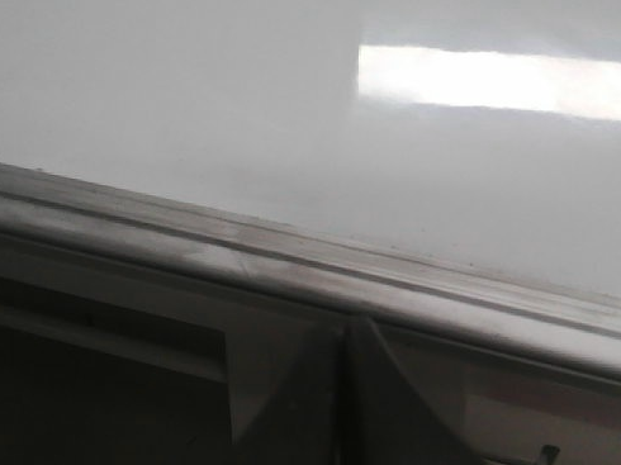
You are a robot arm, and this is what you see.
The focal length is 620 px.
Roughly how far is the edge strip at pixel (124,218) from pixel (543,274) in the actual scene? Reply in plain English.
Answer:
Measured in 3D, the distance from the edge strip at pixel (124,218) to pixel (543,274) is 12.9 centimetres.
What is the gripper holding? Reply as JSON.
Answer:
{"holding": null}
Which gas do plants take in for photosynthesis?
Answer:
Carbon dioxide
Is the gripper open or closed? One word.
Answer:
Closed
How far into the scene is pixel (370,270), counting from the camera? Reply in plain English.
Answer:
The distance from the camera to pixel (370,270) comes out to 17.4 centimetres.
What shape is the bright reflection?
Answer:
It is a long, narrow rectangle.
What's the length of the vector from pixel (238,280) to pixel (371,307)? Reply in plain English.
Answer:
The 3D distance between pixel (238,280) and pixel (371,307) comes to 3.9 centimetres.
